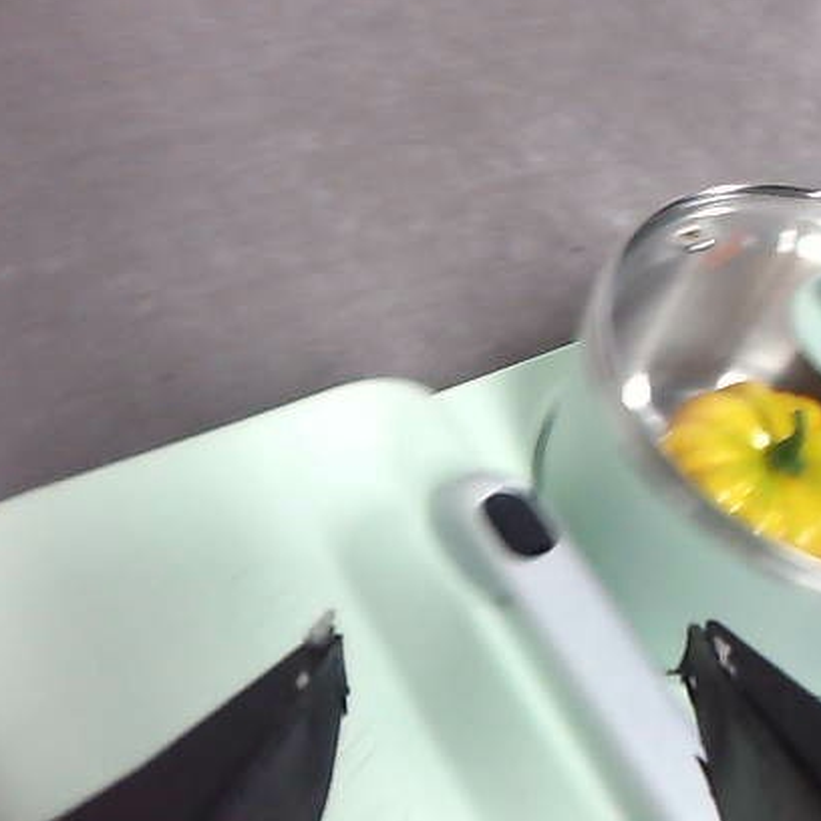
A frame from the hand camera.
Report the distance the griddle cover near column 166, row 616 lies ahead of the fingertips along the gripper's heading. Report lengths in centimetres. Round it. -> 12 cm
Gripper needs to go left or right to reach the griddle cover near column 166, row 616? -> left
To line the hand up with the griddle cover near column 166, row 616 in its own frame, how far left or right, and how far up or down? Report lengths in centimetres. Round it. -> 10 cm to the left, 7 cm down
